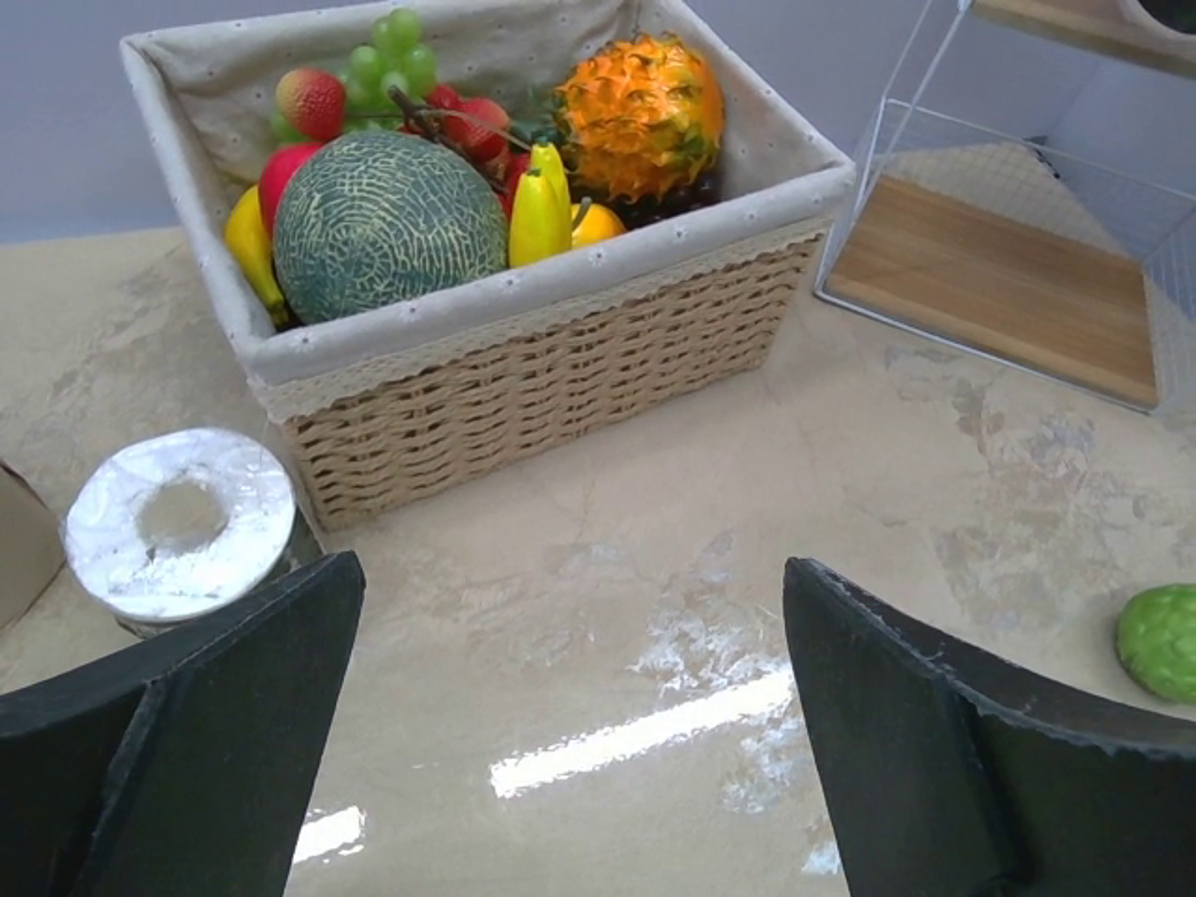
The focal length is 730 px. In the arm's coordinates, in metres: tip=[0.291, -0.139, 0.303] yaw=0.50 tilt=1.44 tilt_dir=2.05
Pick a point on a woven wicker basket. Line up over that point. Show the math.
Woven wicker basket: pixel (408, 400)
Spot straight below the gripper: (525, 805)
Error right in the image ≈ -0.075 m
Error up in the image ≈ 0.176 m
Image right, in the arm's axes = (cos(yaw), sin(yaw)) = (cos(0.50), sin(0.50)) = (0.878, 0.479)
Image up, in the arm's axes = (-sin(yaw), cos(yaw)) = (-0.479, 0.878)
Move = error right * image right + error up * image up = -0.075 * (0.878, 0.479) + 0.176 * (-0.479, 0.878) = (-0.150, 0.119) m
New position = tip + move = (0.291, -0.139) + (-0.150, 0.119) = (0.141, -0.020) m
Distance to move = sqrt((-0.150)^2 + 0.119^2) = 0.191 m
Lined up before the move (within 0.02 m)? 0.191 >= 0.02, so no
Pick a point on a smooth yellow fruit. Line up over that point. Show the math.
Smooth yellow fruit: pixel (247, 238)
Spot straight below the gripper: (525, 805)
Error right in the image ≈ -0.188 m
Error up in the image ≈ 0.295 m
Image right, in the arm's axes = (cos(yaw), sin(yaw)) = (cos(0.50), sin(0.50)) = (0.878, 0.479)
Image up, in the arm's axes = (-sin(yaw), cos(yaw)) = (-0.479, 0.878)
Move = error right * image right + error up * image up = -0.188 * (0.878, 0.479) + 0.295 * (-0.479, 0.878) = (-0.306, 0.169) m
New position = tip + move = (0.291, -0.139) + (-0.306, 0.169) = (-0.015, 0.030) m
Distance to move = sqrt((-0.306)^2 + 0.169^2) = 0.350 m
Lined up before the move (within 0.02 m)? 0.350 >= 0.02, so no
